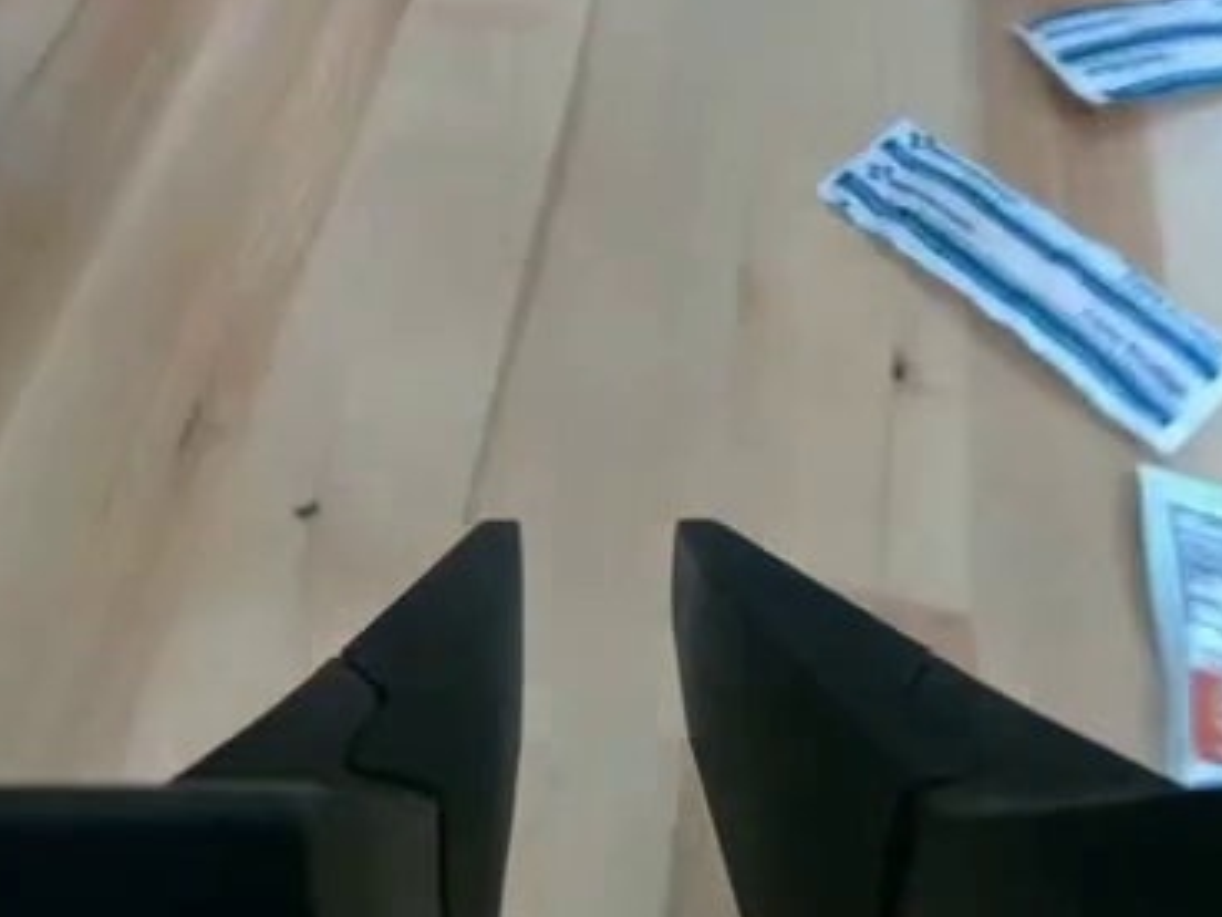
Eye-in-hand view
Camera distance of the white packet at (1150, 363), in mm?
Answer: 217 millimetres
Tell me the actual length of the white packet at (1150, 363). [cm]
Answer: 8.9 centimetres
